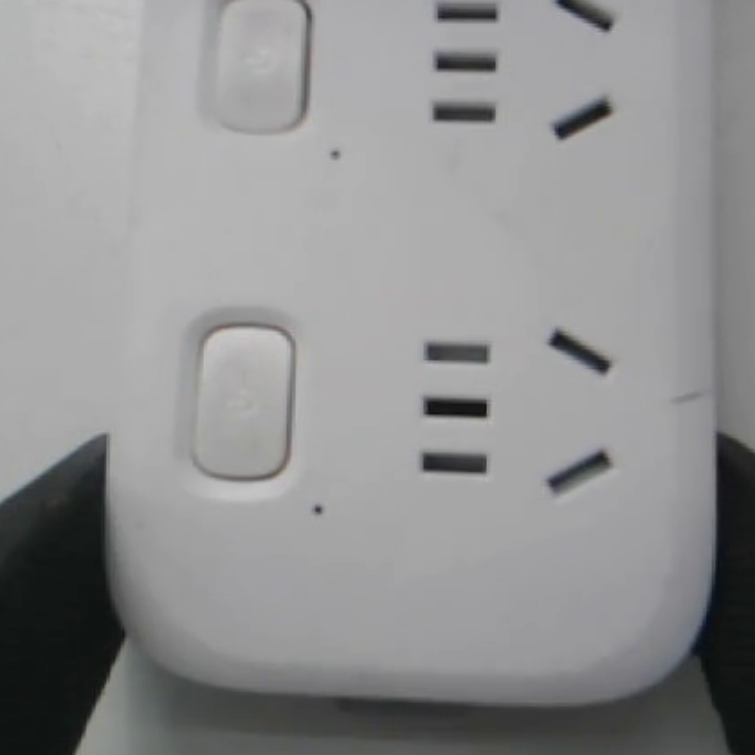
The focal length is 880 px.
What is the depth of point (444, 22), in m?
0.105
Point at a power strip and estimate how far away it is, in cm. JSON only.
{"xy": [411, 454], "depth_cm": 9.6}
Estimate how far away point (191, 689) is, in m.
0.121
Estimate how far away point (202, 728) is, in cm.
12.0
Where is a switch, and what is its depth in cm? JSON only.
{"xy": [247, 361], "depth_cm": 9.9}
